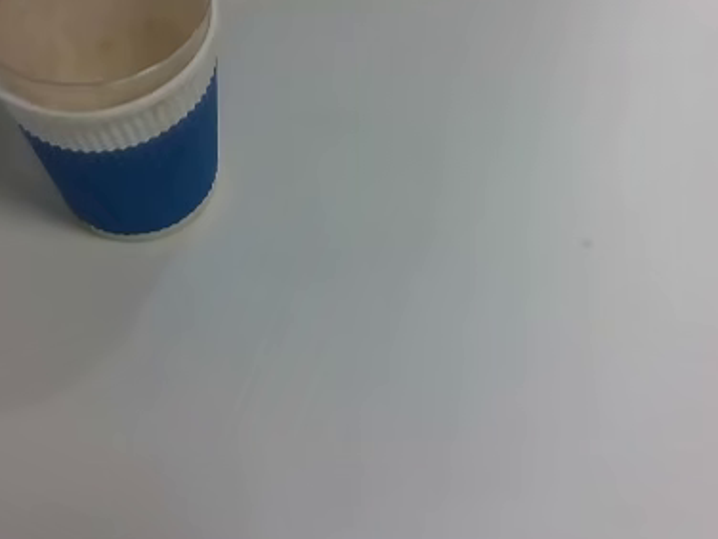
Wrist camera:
**Question:** To bring the cup within the gripper's grasp, should the gripper travel toward the camera image's right side?
**Answer:** no

**Question:** If the centre marker had to be moved to sit on the cup, should the marker go right or left?
**Answer:** left

